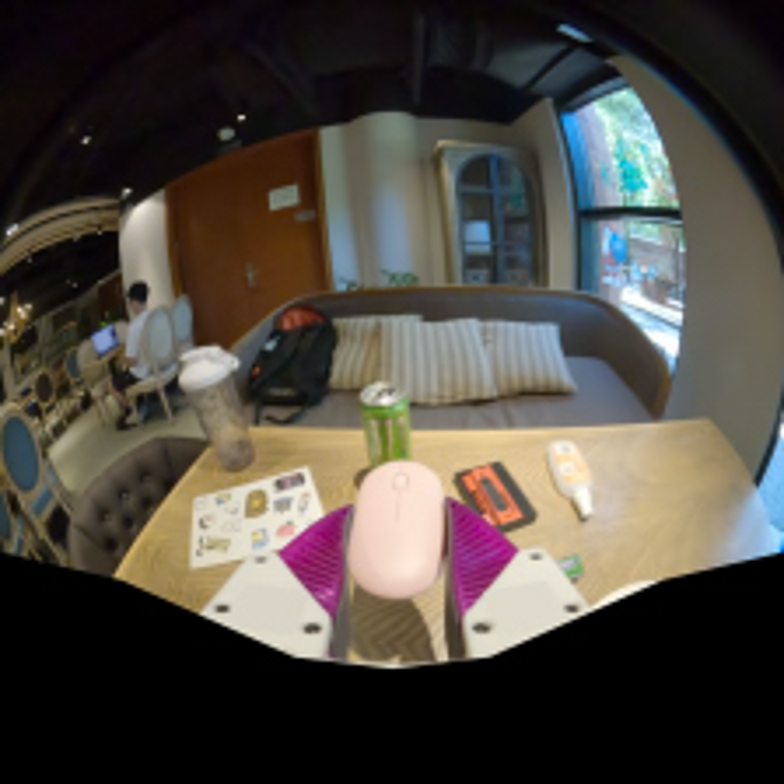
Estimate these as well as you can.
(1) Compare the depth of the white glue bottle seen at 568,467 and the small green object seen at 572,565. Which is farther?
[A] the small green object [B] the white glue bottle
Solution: [B]
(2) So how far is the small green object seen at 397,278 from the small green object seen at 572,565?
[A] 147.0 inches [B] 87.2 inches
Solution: [B]
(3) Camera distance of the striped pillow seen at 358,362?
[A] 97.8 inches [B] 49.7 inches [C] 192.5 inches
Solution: [B]
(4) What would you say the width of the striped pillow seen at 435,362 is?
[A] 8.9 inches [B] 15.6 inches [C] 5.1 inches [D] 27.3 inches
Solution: [B]
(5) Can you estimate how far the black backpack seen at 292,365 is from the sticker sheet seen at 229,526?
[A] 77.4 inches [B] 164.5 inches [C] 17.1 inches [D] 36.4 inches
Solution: [D]
